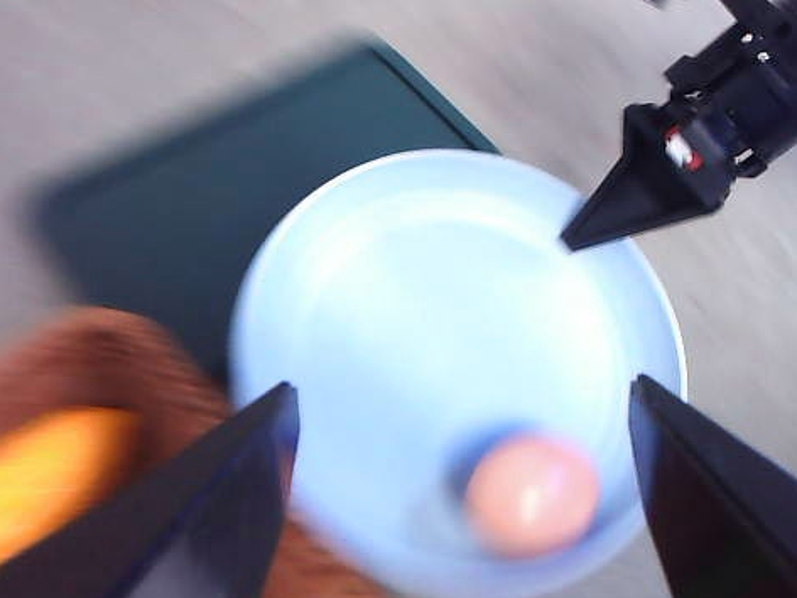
The egg at column 534, row 485 should sit in the middle of the final image. Adding canvas is not allowed, only trimming: which side, left or right?
Left.
Assuming grippers parked at each side edge of the image and the closer one picks things up, will the right gripper pick up the egg at column 534, row 485?
Yes.
